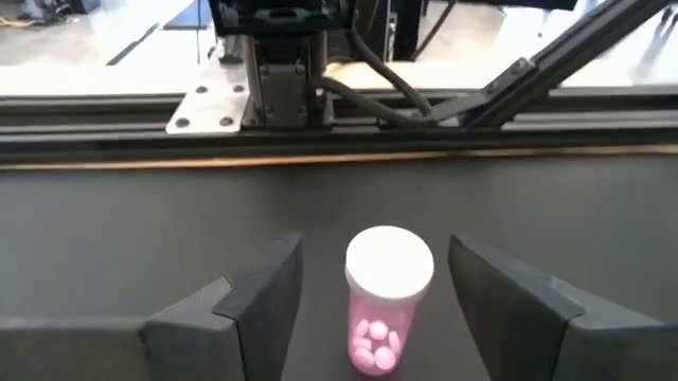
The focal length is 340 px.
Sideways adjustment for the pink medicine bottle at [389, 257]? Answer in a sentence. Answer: With respect to the gripper tips, the lateral displacement of the pink medicine bottle at [389, 257] is 0.4cm to the right.
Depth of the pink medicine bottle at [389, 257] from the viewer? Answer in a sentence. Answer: From where the picture was taken, the pink medicine bottle at [389, 257] is about 10.4cm away.
